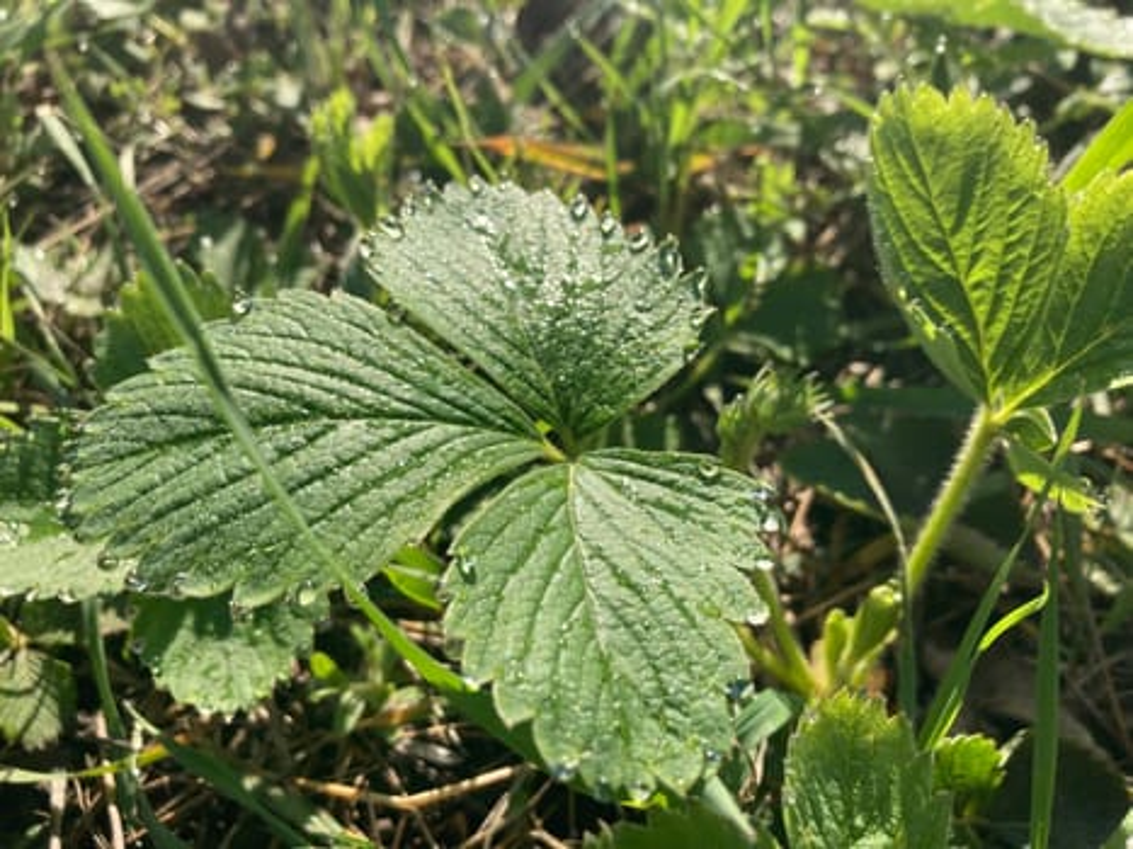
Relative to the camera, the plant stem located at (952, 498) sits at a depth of 0.23 meters.
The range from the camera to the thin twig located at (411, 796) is 0.24 meters.
